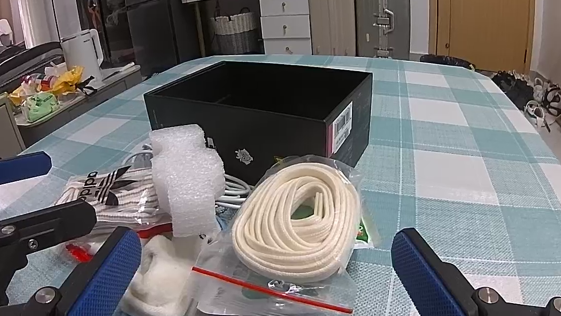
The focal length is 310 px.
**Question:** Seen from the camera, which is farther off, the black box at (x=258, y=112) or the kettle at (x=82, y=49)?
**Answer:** The kettle.

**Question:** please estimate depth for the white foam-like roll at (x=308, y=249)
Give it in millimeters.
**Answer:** About 133 mm.

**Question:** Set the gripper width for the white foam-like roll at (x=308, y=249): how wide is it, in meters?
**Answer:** About 0.061 m.

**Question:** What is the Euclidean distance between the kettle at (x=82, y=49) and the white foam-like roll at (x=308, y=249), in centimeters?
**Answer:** About 125.8 cm.

